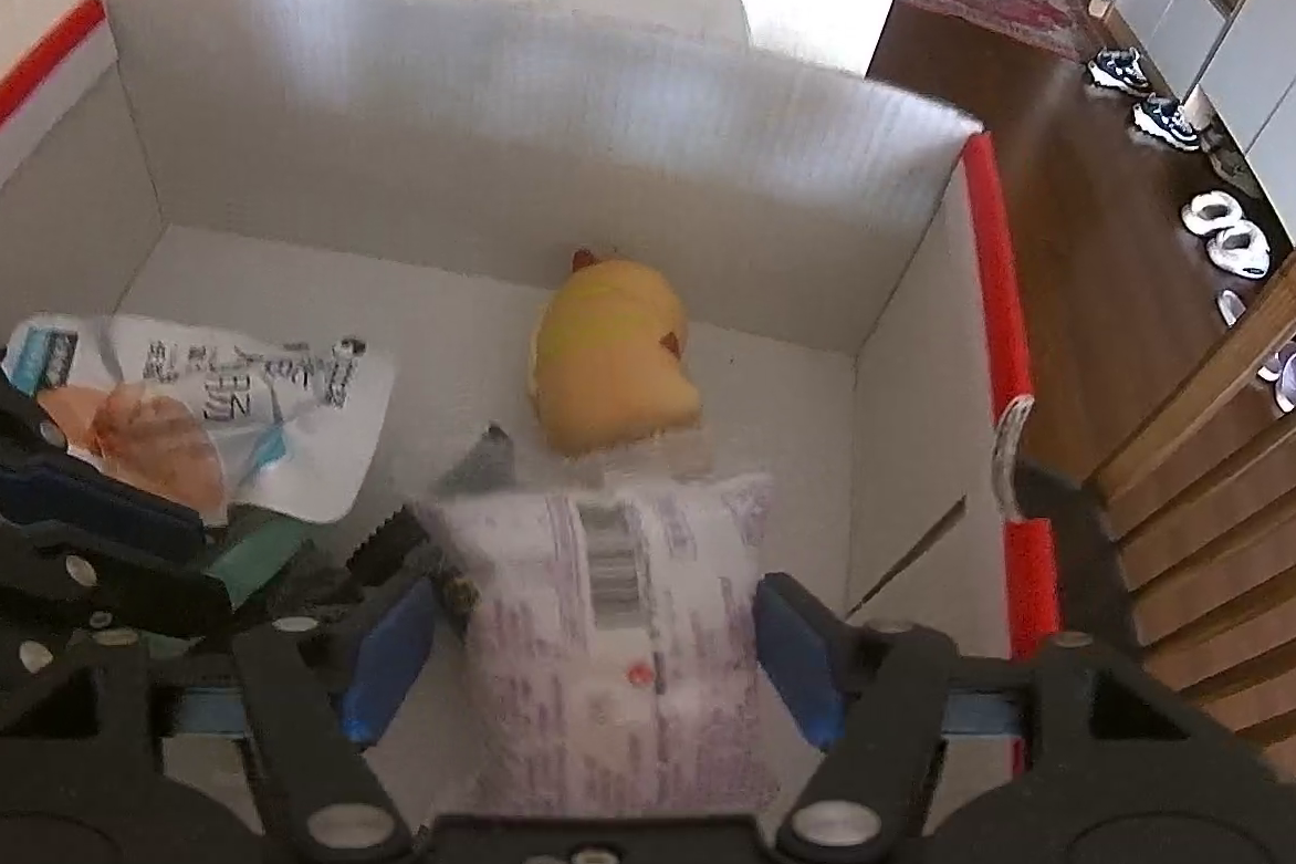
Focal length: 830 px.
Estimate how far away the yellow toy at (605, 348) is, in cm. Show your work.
Actual size ≈ 4.4 cm
Edge pixels: (532, 361), (685, 335)
Apparent size = √((685 − 532)² + (361 − 335)²) = 155 px
Distance = focal length × actual size / apparent size = 830 × 4.4 / 155 = 23.6 cm
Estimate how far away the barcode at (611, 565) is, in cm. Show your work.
Actual size ≈ 2.1 cm
Edge pixels: (603, 505), (621, 627)
Apparent size = √((621 − 603)² + (627 − 505)²) = 123 px
Distance = focal length × actual size / apparent size = 830 × 2.1 / 123 = 14.2 cm
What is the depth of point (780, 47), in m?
1.17
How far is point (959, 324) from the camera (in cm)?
18.9
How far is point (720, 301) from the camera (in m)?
0.28
